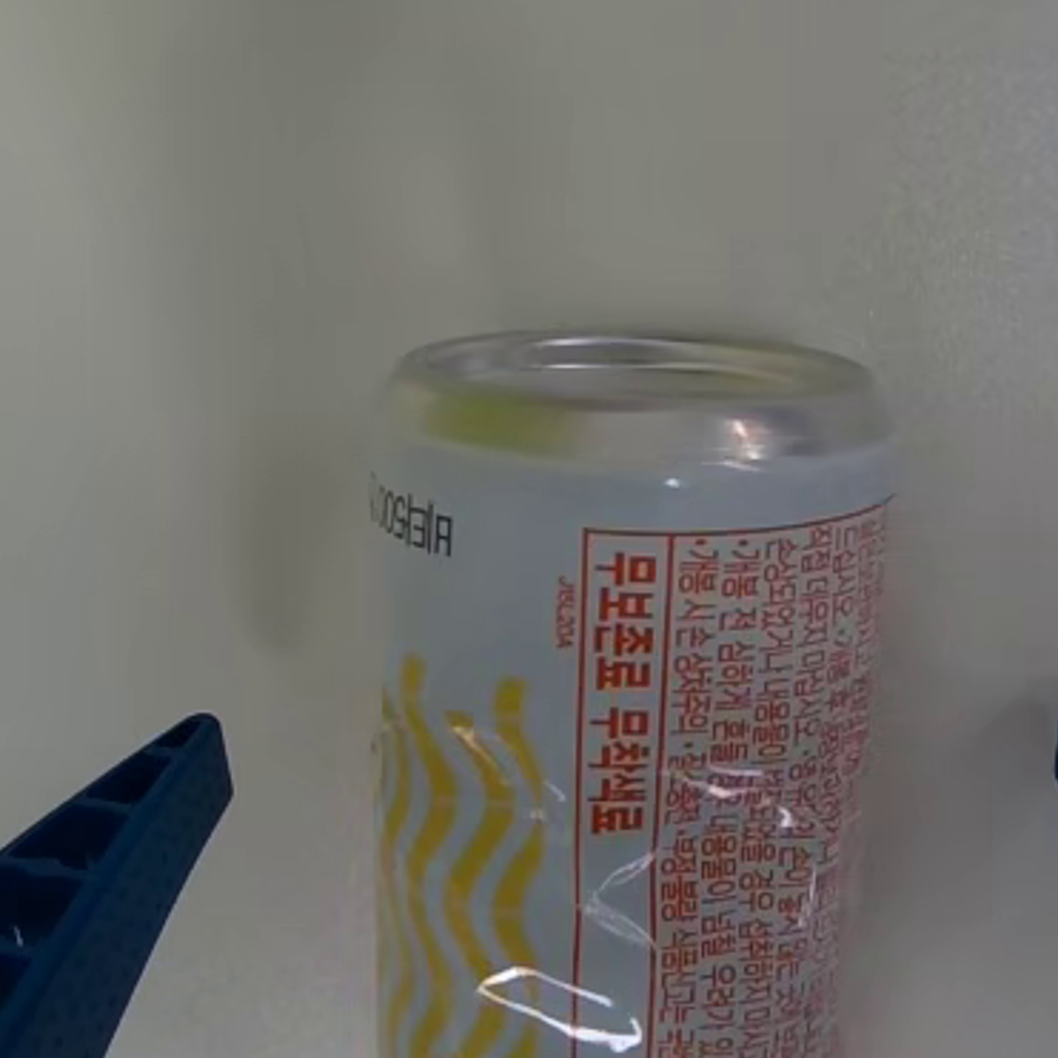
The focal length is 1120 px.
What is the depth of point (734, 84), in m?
0.131
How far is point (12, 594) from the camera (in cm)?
15.2
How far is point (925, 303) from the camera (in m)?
0.133
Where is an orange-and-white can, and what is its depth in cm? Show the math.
Location: (634, 842)
Edges: (380, 828), (854, 828)
Span in pixels = 854 - 380 = 474 px
Real span ≈ 4.5 cm
Distance from the camera = focal length · real span / span in pixels = 1120 · 4.5 / 474 = 10.6 cm
